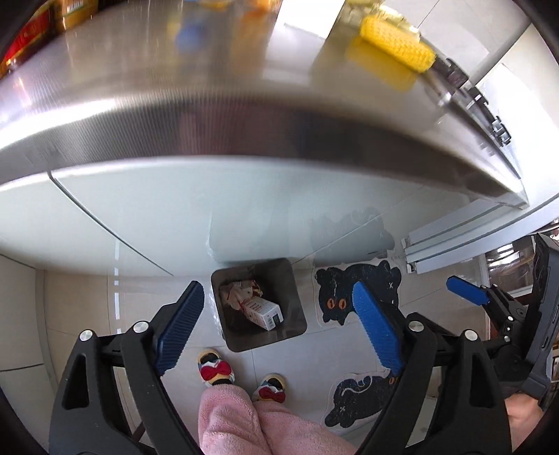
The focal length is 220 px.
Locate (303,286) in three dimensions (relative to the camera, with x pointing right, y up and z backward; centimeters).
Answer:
(10.4, -25.9, -89.0)

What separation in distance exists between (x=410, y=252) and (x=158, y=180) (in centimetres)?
124.9

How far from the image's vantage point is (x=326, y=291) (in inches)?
35.82

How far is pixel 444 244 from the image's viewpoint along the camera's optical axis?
82.9 centimetres

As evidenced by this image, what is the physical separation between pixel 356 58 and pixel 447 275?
65.05 inches

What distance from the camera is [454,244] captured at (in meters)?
0.773

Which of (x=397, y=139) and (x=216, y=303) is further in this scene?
(x=216, y=303)

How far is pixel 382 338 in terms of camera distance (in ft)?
0.258

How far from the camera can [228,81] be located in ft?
0.223

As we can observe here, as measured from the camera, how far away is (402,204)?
0.880 ft

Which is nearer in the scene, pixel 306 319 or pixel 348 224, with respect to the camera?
pixel 348 224

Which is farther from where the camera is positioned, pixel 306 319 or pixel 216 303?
pixel 306 319

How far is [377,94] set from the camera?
0.100 metres

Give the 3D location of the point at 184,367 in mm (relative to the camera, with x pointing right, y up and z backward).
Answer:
(-369, -554, -647)

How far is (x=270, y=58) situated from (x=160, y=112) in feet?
0.195

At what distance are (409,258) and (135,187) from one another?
1276mm

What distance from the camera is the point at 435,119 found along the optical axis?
12.4cm

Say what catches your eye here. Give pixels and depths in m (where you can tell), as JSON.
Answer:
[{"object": "small white carton", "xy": [264, 312], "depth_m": 0.553}, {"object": "yellow corn cob", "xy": [398, 44]}, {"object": "grey square trash bin", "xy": [293, 315], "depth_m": 0.519}]
